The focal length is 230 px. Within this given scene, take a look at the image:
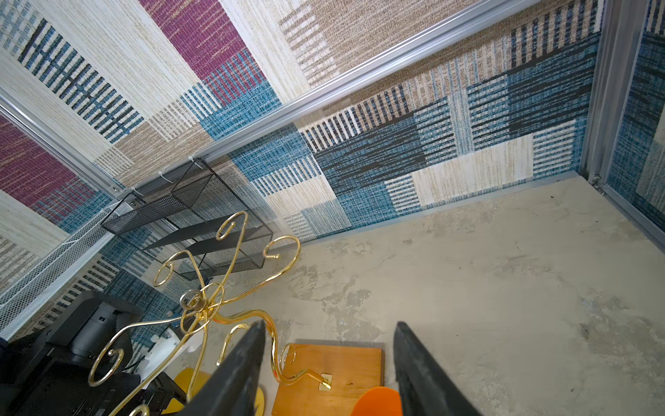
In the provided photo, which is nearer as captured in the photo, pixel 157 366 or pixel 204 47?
pixel 157 366

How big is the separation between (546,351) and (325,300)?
40.9cm

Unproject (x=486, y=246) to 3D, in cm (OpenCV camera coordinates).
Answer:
(33.0, 8.0, 48.8)

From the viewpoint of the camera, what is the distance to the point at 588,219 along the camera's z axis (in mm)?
431

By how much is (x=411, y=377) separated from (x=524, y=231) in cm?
54.0

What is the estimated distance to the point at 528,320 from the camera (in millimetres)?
377

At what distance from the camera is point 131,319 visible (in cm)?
29.3

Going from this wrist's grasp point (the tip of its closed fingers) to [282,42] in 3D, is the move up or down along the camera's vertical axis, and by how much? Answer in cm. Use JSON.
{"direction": "up", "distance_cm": 33.8}

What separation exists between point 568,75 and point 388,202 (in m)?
0.416

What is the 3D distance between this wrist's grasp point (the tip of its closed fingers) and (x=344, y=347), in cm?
43.0

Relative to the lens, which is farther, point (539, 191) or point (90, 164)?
point (90, 164)

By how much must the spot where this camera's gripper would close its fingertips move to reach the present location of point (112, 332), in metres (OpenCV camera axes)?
(-0.256, 0.091, 0.182)

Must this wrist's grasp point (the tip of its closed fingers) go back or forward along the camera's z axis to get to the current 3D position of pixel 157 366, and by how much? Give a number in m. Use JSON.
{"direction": "forward", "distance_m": 0.235}

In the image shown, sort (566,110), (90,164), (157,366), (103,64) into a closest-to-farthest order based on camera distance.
(157,366)
(566,110)
(103,64)
(90,164)

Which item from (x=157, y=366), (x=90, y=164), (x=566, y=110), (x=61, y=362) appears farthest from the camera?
(x=90, y=164)

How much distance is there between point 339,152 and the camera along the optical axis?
586mm

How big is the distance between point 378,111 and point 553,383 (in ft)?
1.655

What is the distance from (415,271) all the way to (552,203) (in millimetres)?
307

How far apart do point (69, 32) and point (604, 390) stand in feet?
3.407

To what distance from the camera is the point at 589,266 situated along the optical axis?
1.268 ft

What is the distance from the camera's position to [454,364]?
38.4 cm

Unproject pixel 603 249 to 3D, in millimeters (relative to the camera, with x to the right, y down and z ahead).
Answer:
(462, 69, 393)

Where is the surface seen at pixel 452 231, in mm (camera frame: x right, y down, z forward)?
(289, 57, 547)

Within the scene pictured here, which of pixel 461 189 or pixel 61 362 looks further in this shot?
pixel 461 189

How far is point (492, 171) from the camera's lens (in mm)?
561

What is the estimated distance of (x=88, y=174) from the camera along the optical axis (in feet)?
2.284

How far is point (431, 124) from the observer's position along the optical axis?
0.516 meters
